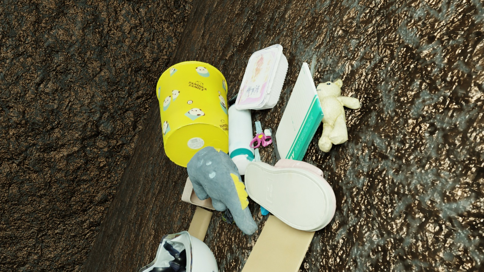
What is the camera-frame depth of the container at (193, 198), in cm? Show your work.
Opposite edges: (181, 197), (214, 208)
Physical size across the line of sight ≈ 10.3 cm
Apparent size = √((214 − 181)² + (208 − 197)²) = 35 px
Focal length ≈ 350 px
Depth = focal length × physical size ÷ apparent size = 350 × 10.3 ÷ 35 = 103.0 cm
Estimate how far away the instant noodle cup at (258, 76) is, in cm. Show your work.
Opposite edges: (276, 44), (255, 109)
Physical size across the line of sight ≈ 18.2 cm
Apparent size = √((276 − 255)² + (109 − 44)²) = 68 px
Depth = focal length × physical size ÷ apparent size = 350 × 18.2 ÷ 68 = 93.7 cm
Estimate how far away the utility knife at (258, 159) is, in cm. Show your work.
Opposite edges: (255, 148), (265, 215)
Physical size across the line of sight ≈ 15.8 cm
Apparent size = √((265 − 255)² + (215 − 148)²) = 68 px
Depth = focal length × physical size ÷ apparent size = 350 × 15.8 ÷ 68 = 81.3 cm
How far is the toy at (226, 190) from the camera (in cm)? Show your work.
Opposite edges: (207, 146), (244, 233)
Physical size across the line of sight ≈ 22.3 cm
Apparent size = √((244 − 207)² + (233 − 146)²) = 95 px
Depth = focal length × physical size ÷ apparent size = 350 × 22.3 ÷ 95 = 82.2 cm
